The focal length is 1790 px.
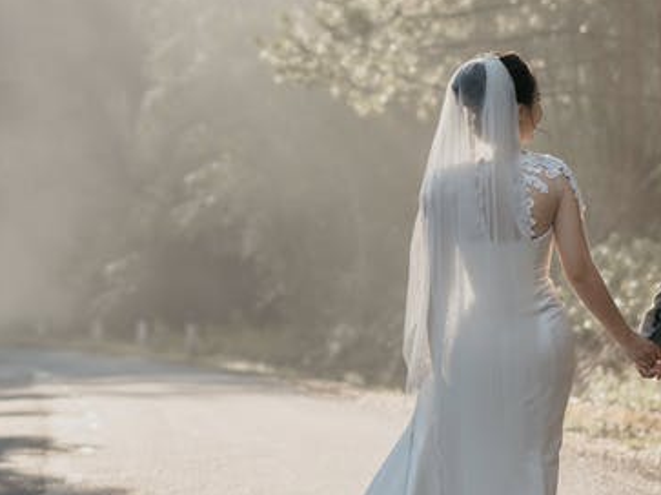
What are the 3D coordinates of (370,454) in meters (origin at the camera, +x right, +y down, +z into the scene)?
(0.30, 1.64, 14.57)

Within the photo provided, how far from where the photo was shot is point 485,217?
6.06 m

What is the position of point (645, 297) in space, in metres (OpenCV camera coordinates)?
(3.73, 0.58, 22.35)

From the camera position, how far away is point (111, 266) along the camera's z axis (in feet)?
194

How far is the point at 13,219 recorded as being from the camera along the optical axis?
73848mm

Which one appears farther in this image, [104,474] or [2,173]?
[2,173]

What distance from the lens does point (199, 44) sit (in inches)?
1830

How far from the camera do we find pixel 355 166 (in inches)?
1565

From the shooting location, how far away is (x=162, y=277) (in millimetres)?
57590

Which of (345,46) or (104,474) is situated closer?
(104,474)

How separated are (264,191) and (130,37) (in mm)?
37724

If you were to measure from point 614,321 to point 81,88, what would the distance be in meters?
72.4

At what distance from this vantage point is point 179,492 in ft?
38.3

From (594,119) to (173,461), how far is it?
57.3ft

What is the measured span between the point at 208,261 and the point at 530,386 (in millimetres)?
50578

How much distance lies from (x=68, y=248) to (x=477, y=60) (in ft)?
217

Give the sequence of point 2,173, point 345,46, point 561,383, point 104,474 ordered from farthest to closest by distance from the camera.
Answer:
1. point 2,173
2. point 345,46
3. point 104,474
4. point 561,383

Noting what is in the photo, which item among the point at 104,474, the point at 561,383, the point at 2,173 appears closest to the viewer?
the point at 561,383

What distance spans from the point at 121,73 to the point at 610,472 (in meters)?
66.3

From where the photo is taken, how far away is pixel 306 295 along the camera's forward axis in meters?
45.1

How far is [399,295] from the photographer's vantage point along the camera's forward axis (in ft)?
125

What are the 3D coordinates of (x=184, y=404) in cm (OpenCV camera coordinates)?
(-175, 189, 2154)
